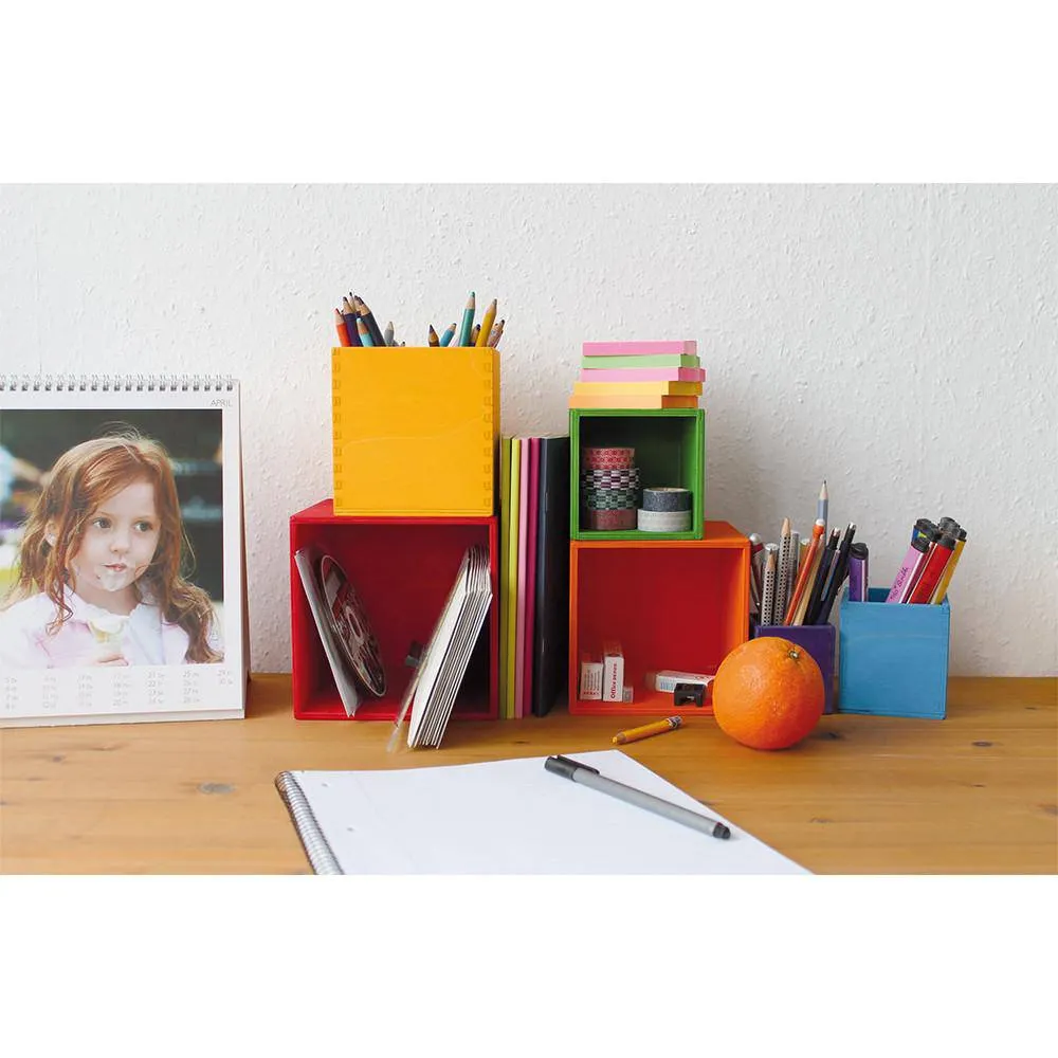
Tell me how wide the red wooden cube box seen at column 391, row 605 is.
Options: 8.1 centimeters | 15.1 centimeters | 4.4 centimeters | 28.0 centimeters
15.1 centimeters
I want to know how far the pencil holder box seen at column 416, row 431 is from the gray pen on notepad seen at column 635, row 797.
Options: 29.3 centimeters | 18.8 centimeters | 12.1 centimeters
29.3 centimeters
Before I go further, how long is the spiral bound notebook seen at column 508, row 822?
Options: 110.1 centimeters | 56.3 centimeters | 215.4 centimeters | 28.8 centimeters
28.8 centimeters
Would a 15 centimeters slot accommodate the pencil holder box seen at column 416, row 431 widthwise?
Options: No | Yes
Yes
